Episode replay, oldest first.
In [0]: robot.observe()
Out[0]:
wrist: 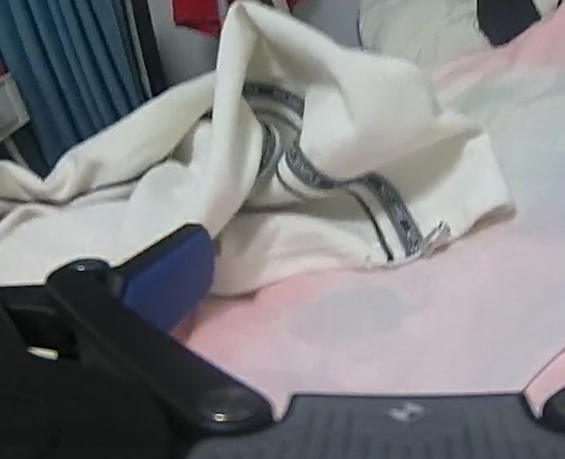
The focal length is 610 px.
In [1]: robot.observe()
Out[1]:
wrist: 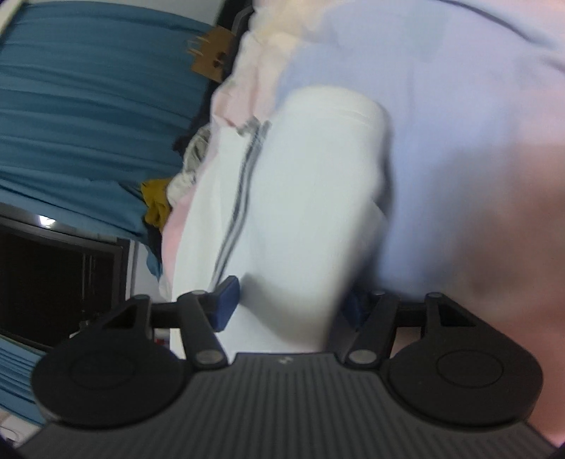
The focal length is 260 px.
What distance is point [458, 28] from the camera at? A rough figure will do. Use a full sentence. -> The camera sees point [458, 28] at a depth of 10 centimetres.
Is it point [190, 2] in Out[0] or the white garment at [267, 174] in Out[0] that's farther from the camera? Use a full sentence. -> Comparing point [190, 2] in Out[0] with the white garment at [267, 174] in Out[0], the object at greater depth is point [190, 2] in Out[0].
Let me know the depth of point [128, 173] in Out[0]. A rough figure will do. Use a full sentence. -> From the lens, point [128, 173] in Out[0] is about 52 centimetres away.
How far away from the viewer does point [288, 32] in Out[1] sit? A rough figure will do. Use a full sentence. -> From the lens, point [288, 32] in Out[1] is about 26 centimetres away.
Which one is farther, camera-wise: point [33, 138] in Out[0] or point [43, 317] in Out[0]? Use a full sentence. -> Comparing point [43, 317] in Out[0] and point [33, 138] in Out[0], the more distant object is point [33, 138] in Out[0].
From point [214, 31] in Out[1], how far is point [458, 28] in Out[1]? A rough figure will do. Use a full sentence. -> Point [214, 31] in Out[1] and point [458, 28] in Out[1] sit about 150 centimetres from each other.
